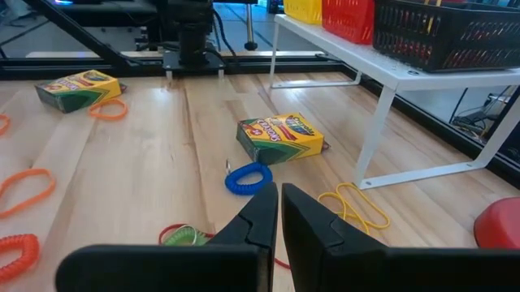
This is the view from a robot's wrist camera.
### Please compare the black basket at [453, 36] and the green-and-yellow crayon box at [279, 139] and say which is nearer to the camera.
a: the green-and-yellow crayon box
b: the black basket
b

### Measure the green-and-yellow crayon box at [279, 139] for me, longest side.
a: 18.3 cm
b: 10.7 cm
b

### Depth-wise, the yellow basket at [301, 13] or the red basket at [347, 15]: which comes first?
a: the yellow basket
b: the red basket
b

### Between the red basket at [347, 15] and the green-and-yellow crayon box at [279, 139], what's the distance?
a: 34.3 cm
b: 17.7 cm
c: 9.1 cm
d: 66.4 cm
b

